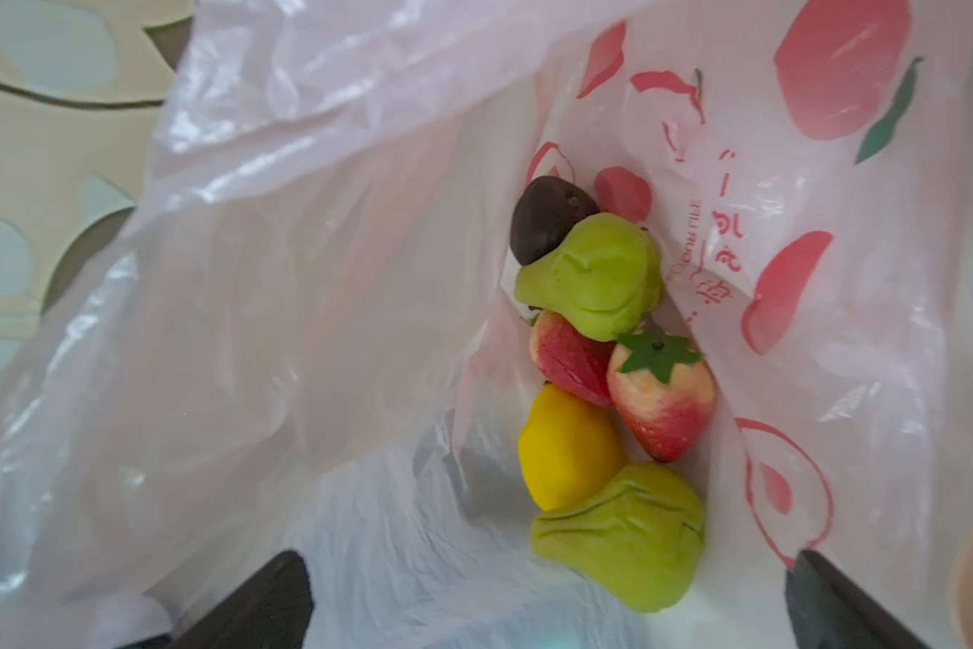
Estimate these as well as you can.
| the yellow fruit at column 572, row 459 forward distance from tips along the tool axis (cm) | 15.7 |
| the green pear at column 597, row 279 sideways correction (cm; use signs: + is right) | 2.9 |
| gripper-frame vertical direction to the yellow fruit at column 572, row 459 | down |
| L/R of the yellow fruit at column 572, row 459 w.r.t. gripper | right |
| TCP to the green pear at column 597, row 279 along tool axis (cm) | 16.9 |
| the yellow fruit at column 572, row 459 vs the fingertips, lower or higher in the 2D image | higher |
